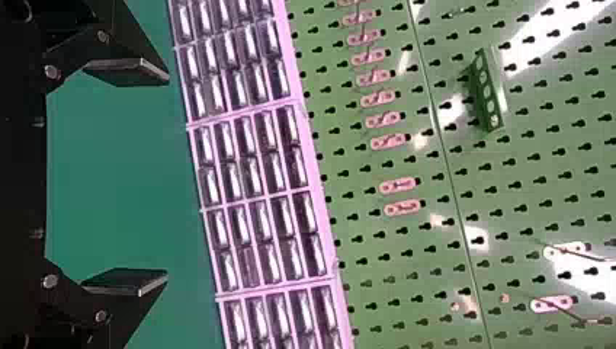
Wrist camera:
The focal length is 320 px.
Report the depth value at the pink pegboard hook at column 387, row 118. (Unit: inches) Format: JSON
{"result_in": 27.7}
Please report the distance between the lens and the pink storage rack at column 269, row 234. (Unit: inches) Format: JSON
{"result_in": 22.5}
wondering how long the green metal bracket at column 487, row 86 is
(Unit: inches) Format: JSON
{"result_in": 6.4}
